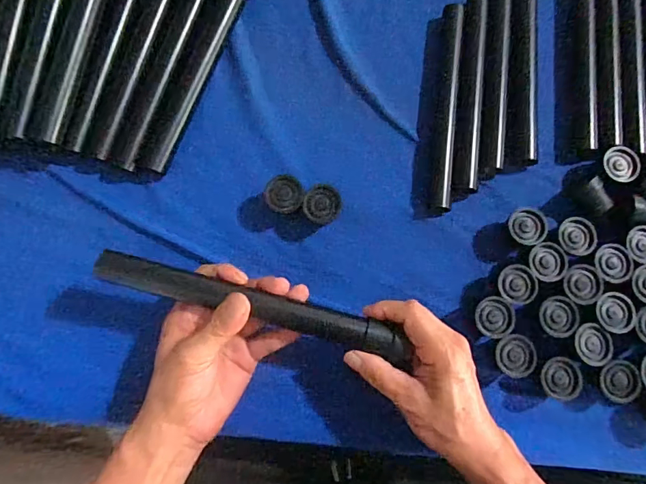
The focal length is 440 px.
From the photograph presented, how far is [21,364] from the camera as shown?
43.4 cm

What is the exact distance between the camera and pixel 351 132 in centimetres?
44.4

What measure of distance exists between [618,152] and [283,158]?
12.81 inches

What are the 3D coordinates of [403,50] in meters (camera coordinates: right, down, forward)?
(0.086, -0.204, 0.449)

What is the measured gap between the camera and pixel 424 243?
0.419 metres

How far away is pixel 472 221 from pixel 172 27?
1.163ft

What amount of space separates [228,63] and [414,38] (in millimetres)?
196

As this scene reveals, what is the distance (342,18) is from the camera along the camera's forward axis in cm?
45.8

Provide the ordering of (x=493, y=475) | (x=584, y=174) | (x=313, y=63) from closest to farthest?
(x=493, y=475) → (x=584, y=174) → (x=313, y=63)

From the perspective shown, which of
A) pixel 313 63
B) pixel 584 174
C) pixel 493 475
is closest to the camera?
pixel 493 475

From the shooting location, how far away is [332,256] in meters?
0.424

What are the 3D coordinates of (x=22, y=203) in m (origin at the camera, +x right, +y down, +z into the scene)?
(-0.276, -0.037, 0.433)

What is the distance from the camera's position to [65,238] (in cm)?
43.6

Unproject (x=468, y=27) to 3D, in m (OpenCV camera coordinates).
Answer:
(0.151, -0.223, 0.430)

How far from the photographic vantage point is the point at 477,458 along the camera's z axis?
0.324m

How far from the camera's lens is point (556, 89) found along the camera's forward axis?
43.5 cm

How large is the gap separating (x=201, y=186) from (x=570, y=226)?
0.353 m

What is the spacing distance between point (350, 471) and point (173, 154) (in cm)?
36.9

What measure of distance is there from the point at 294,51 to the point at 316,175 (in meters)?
0.135

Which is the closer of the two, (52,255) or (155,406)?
(155,406)

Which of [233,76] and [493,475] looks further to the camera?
[233,76]

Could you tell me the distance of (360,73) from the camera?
0.447m

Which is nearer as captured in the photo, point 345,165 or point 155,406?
point 155,406
